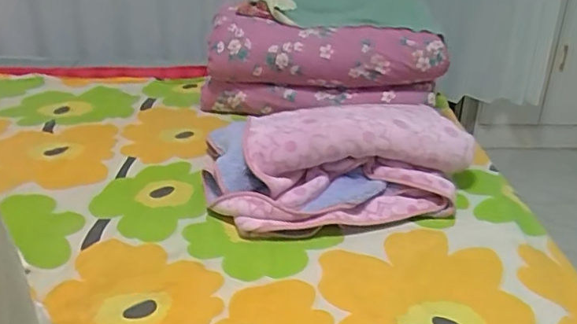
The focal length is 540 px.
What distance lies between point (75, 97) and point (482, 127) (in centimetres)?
170.9

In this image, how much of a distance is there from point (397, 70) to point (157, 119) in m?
0.660

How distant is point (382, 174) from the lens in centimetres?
110.8

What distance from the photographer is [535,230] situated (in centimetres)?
104.8

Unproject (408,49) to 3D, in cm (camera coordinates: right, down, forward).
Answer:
(29.7, -27.9, 133.2)

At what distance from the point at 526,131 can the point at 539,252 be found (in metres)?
1.565

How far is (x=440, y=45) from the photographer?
4.159 ft

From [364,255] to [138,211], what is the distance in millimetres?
467

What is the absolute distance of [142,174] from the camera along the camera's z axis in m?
1.246

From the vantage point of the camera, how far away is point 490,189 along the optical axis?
1.188 metres

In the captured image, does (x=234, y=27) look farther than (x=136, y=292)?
Yes

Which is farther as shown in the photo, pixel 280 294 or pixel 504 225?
pixel 504 225

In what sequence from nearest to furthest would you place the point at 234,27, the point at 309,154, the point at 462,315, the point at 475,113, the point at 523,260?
the point at 462,315, the point at 523,260, the point at 309,154, the point at 234,27, the point at 475,113

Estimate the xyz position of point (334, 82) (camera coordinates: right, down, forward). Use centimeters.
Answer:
(12.2, -21.0, 141.6)

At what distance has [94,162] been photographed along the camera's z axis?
4.355ft

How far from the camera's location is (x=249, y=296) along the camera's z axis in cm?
88.0

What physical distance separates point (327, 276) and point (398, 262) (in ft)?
0.444

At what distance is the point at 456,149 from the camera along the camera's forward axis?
3.604 feet

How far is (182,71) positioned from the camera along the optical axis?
175.5 centimetres

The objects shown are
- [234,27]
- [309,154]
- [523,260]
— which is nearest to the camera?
[523,260]

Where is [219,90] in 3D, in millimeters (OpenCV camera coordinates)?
(-194, -199, 1516)

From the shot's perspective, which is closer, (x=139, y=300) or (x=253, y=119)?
(x=139, y=300)

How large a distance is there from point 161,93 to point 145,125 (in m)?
0.253
